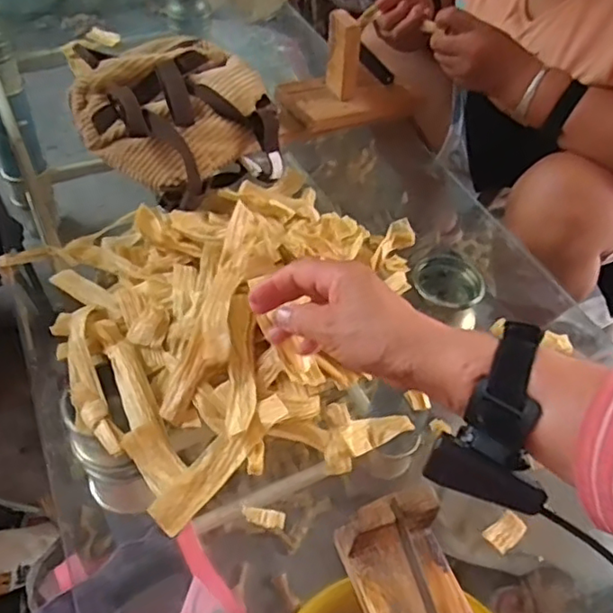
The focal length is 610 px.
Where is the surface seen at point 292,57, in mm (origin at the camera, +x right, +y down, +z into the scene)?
(-32, -549, 1345)

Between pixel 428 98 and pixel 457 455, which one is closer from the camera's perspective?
pixel 457 455

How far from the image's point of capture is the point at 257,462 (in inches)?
17.53

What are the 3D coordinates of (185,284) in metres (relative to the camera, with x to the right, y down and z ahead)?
(-0.105, -0.019, 0.532)

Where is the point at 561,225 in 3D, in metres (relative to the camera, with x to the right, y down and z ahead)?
(0.302, -0.096, 0.728)

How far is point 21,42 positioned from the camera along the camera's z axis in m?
1.758

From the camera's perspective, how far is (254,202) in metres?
0.610

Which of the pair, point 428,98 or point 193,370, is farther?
point 428,98

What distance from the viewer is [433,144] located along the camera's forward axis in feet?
3.521

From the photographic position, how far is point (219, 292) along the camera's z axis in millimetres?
510

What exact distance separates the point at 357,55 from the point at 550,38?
0.260 metres

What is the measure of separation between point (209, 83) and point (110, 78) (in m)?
0.102

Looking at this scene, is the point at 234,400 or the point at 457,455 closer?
the point at 457,455

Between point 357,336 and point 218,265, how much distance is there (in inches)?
8.20

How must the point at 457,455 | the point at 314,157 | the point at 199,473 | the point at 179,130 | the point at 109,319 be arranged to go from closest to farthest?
the point at 457,455, the point at 199,473, the point at 109,319, the point at 179,130, the point at 314,157

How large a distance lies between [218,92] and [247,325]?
286 mm

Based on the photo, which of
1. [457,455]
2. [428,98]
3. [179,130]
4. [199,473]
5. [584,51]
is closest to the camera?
[457,455]

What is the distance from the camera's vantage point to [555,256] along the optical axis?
2.430 ft

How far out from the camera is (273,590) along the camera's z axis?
821mm

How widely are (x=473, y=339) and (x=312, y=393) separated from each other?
0.175 m

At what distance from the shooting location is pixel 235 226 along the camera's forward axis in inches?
22.12

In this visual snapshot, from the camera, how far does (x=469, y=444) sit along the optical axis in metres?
0.369

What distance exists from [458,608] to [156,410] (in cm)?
25.2
